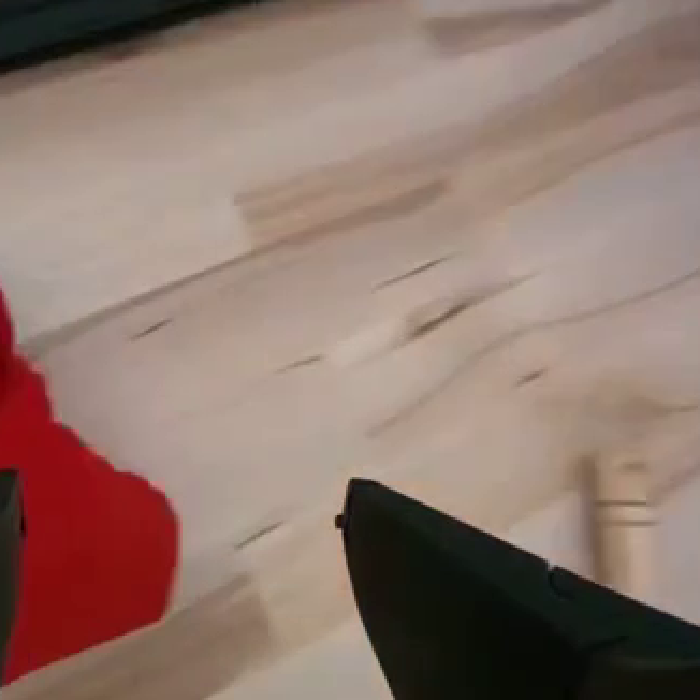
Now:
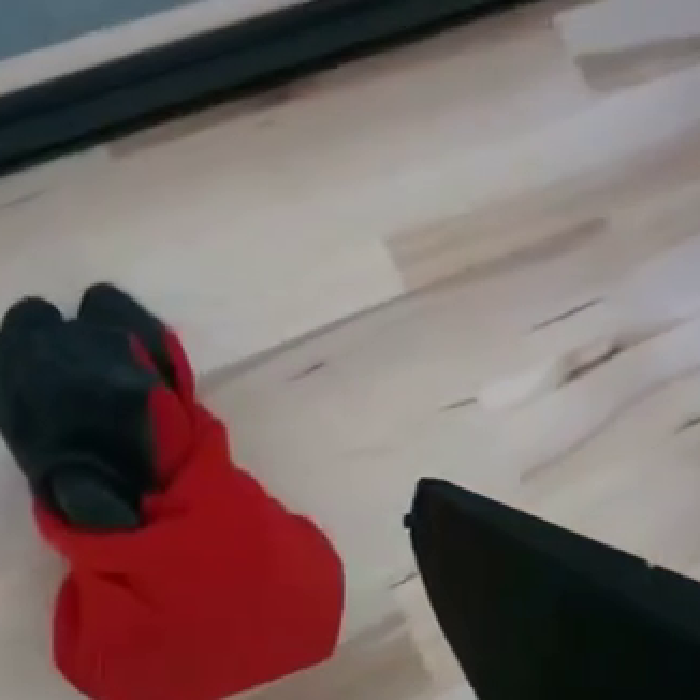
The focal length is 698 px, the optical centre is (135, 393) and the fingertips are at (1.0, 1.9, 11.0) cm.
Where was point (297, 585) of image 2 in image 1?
[127, 544]
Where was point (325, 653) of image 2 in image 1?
[157, 614]
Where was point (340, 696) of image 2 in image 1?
[185, 660]
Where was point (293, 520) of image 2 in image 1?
[122, 478]
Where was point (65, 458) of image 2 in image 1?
out of view
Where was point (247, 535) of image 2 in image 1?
[69, 493]
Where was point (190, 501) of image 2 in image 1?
out of view
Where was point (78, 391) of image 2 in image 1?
out of view
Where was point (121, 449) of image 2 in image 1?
out of view
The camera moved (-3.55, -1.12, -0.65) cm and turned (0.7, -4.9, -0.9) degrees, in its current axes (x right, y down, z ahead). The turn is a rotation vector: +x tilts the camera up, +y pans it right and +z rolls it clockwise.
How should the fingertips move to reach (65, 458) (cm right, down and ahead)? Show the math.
Match in image 1: out of view, so can't triangulate
Estimated depth ≈ 18.7 cm
Right of the camera = (x - centre x) · depth / focal length = (65 - 135) · 18.7 / 698 = -1.9 cm
Down from the camera = (y - centre y) · depth / focal length = (458 - 393) · 18.7 / 698 = 1.7 cm
From the fingertips = (right, down, depth) - fingertips = (-1.9, 1.7, 18.7) - (1.0, 1.9, 11.0) = (-2.9, -0.2, 7.7) cm
Would the fingertips close on that exact spot? no
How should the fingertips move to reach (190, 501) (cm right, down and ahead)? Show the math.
Match in image 1: out of view, so can't triangulate
Estimated depth ≈ 18.5 cm
Right of the camera = (x - centre x) · depth / focal length = (190 - 135) · 18.5 / 698 = 1.5 cm
Down from the camera = (y - centre y) · depth / focal length = (501 - 393) · 18.5 / 698 = 2.9 cm
From the fingertips = (right, down, depth) - fingertips = (1.5, 2.9, 18.5) - (1.0, 1.9, 11.0) = (0.5, 1.0, 7.5) cm
Would the fingertips close on that exact spot? no
